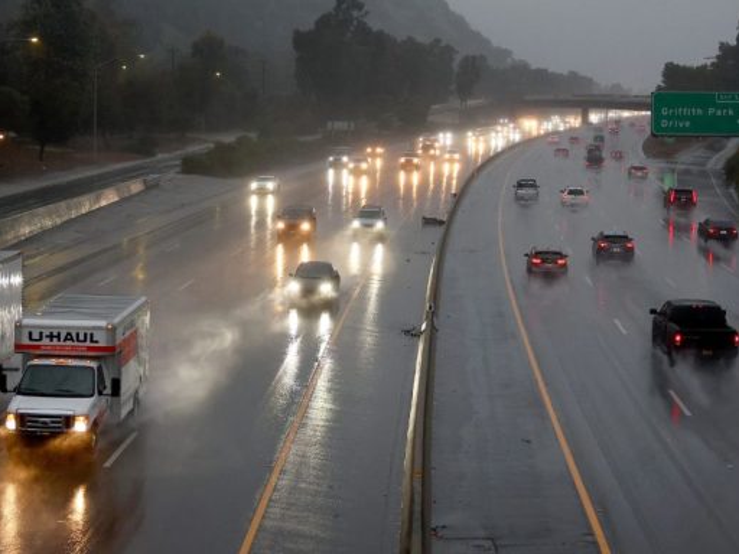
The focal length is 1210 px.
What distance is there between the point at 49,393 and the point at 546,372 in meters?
13.6

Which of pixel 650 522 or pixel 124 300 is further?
pixel 124 300

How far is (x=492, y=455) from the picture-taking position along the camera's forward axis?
2302 cm

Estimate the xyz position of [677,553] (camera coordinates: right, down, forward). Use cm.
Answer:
(442, 397, 1764)

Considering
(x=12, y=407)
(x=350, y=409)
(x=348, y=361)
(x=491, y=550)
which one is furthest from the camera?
(x=348, y=361)

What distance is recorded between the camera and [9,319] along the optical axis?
27.1m

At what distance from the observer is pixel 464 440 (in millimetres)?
24171

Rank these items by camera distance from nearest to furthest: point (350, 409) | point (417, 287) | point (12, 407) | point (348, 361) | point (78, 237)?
point (12, 407), point (350, 409), point (348, 361), point (417, 287), point (78, 237)

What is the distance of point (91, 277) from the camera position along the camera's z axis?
149 feet

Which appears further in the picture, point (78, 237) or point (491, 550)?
point (78, 237)

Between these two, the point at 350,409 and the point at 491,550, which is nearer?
the point at 491,550

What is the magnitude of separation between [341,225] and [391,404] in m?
41.7

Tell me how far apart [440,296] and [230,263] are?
11380 millimetres

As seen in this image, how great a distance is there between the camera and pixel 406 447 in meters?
21.8

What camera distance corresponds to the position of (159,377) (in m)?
29.3

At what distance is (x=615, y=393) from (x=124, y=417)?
37.9 ft

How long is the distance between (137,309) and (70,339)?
2.64 meters

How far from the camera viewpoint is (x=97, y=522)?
18161 mm

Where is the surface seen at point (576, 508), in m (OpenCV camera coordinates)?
(3.32, 3.72, 19.62)

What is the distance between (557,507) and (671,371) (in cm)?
1271

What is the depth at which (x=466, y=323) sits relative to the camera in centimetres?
3847

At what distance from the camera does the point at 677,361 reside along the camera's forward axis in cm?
3283

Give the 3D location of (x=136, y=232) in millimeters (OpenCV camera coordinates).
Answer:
(-11913, -2252, 61210)
